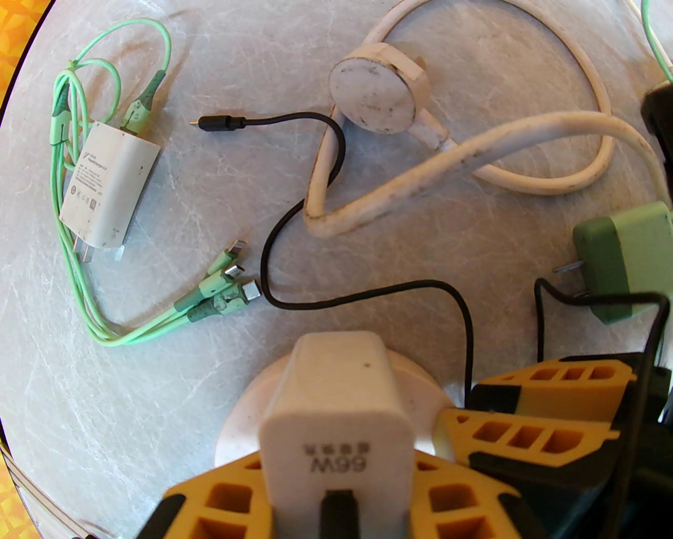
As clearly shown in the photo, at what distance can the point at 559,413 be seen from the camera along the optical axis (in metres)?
0.090

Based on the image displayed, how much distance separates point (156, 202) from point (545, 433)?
0.183m

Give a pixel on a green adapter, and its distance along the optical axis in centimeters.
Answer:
(625,258), 9.5 centimeters

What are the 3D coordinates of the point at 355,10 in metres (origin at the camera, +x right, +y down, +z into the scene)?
(0.011, -0.131, 0.131)

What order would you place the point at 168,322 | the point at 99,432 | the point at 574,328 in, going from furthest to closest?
1. the point at 99,432
2. the point at 168,322
3. the point at 574,328

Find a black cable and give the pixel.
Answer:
(265, 264)

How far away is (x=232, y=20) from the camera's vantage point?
0.466 feet

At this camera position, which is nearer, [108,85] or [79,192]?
[79,192]

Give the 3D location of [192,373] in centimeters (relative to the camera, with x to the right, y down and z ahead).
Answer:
(-7.0, 4.6, 16.1)

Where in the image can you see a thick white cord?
[520, 132]

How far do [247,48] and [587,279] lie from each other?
0.622ft

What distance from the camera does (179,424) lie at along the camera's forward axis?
0.166 metres

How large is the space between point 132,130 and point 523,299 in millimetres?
197

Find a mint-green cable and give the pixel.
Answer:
(226, 295)

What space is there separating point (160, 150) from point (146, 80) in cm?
5.2

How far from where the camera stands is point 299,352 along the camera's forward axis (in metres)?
0.087

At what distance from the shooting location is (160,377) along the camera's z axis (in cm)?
16.6

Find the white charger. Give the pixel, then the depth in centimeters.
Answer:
[108,190], 13.5 centimeters

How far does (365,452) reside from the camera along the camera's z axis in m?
0.055

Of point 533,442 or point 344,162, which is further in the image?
point 344,162

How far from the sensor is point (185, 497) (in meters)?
0.058

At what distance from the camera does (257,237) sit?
0.148 metres

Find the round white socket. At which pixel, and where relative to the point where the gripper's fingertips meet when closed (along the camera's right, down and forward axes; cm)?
(239, 421), offset (-2.7, 0.3, 2.1)
